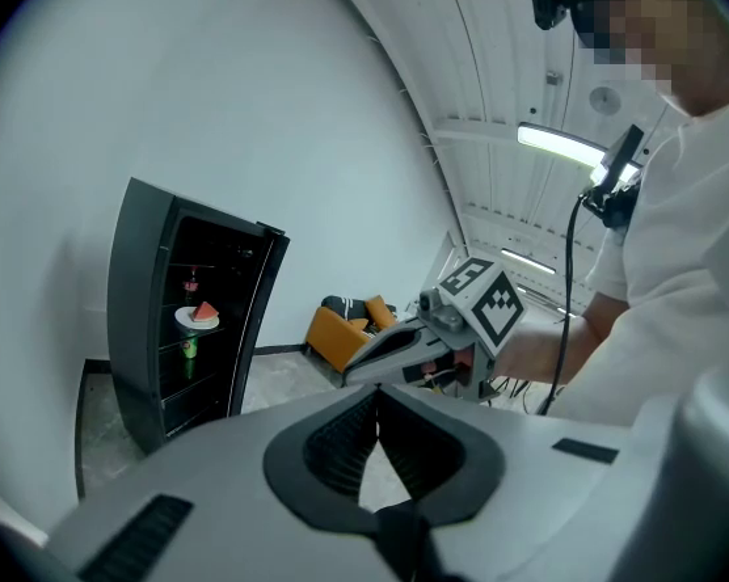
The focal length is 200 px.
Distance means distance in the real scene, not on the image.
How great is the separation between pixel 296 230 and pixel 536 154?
233.7 cm

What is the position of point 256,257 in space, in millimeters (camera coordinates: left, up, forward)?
(366, 112, 627)

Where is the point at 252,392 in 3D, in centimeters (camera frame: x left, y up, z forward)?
(74.6, -66.7, 114.5)

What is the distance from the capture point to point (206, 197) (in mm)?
822

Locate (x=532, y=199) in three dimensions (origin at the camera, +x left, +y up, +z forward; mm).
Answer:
(-2165, 1195, 1923)

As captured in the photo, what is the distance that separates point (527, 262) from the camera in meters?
3.132

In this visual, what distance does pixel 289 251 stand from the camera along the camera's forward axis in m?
1.351

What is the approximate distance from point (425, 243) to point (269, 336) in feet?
8.002

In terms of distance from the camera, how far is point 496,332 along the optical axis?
16.0 cm

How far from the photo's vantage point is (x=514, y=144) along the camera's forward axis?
48.44 inches

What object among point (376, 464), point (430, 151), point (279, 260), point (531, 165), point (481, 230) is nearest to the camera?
point (279, 260)

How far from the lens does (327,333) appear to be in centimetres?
177.7

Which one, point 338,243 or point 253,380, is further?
point 338,243

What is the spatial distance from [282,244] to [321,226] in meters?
0.887

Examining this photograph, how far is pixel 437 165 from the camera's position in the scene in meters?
2.185

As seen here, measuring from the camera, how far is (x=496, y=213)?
8.962ft

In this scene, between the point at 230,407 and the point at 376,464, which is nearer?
the point at 230,407

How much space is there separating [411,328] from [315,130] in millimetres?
1402

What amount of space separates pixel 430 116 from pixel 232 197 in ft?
6.193

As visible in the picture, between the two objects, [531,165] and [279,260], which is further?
[531,165]

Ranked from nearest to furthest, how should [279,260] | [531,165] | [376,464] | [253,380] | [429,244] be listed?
[279,260] < [376,464] < [253,380] < [531,165] < [429,244]

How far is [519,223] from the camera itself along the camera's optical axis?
254.1 cm

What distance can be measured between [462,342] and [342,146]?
1.548 m
